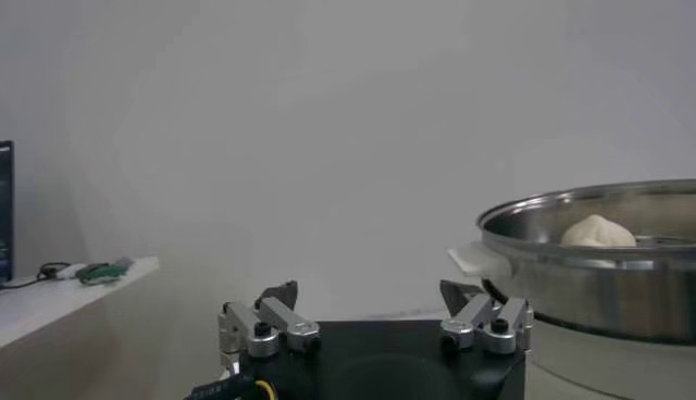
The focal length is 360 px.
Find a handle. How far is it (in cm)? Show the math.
Pixel: (476, 260)
Edges: (452, 260), (507, 260)
Size in the image = 507 - 452 = 55 px
Physical size ≈ 5.6 cm
Depth = focal length · physical size / size in the image = 360 · 5.6 / 55 = 36.7 cm
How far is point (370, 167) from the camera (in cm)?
67.7
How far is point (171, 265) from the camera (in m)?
0.74
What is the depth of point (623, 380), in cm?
28.0
